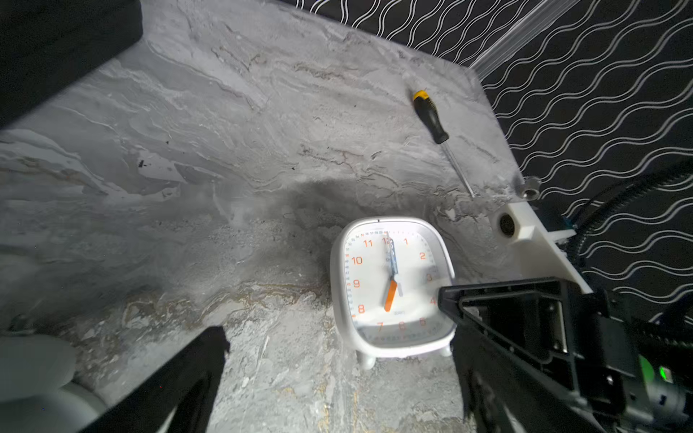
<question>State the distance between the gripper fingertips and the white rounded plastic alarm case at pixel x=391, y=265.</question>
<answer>10.9 centimeters</answer>
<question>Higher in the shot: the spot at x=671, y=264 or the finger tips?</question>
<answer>the spot at x=671, y=264</answer>
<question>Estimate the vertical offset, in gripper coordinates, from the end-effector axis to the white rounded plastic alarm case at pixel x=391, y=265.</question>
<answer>4.1 centimeters down</answer>
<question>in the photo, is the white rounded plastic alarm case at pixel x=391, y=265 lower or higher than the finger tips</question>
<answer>higher</answer>
